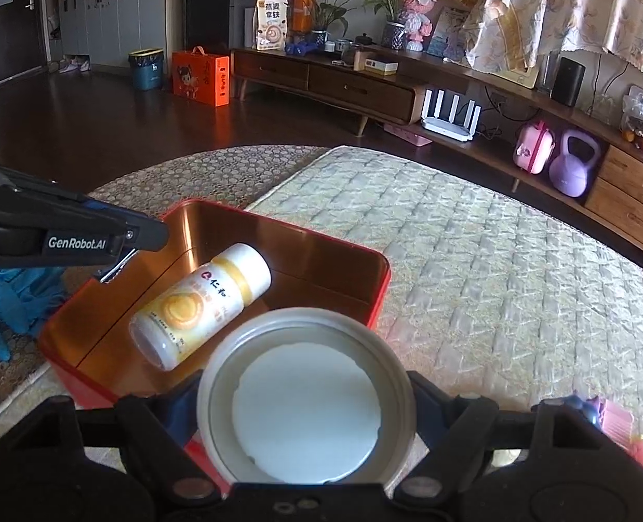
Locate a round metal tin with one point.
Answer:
(307, 415)

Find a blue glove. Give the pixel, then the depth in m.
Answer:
(5, 295), 0.247 m

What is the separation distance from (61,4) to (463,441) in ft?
17.008

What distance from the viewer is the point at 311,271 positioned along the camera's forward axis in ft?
1.024

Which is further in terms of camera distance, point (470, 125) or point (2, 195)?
point (470, 125)

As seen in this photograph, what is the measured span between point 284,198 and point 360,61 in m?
1.473

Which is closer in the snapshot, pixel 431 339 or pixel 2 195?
pixel 2 195

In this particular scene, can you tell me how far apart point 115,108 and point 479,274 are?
8.337 ft

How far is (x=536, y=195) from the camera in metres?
1.494

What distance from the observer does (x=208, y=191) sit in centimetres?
45.5

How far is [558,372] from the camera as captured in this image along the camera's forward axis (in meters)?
0.283

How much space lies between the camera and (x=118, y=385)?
0.236 metres

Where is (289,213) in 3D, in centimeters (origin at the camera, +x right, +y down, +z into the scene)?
(-3.5, -5.2, 42.0)

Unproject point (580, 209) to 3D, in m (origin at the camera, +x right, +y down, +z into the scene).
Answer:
(1.038, -0.221, 1.289)

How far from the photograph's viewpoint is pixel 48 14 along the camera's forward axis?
322.5cm

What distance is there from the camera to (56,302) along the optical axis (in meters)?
0.273

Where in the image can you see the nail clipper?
[117,269]

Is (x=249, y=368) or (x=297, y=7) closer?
(x=249, y=368)

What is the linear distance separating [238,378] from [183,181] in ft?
1.338

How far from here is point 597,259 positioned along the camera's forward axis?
0.426 m
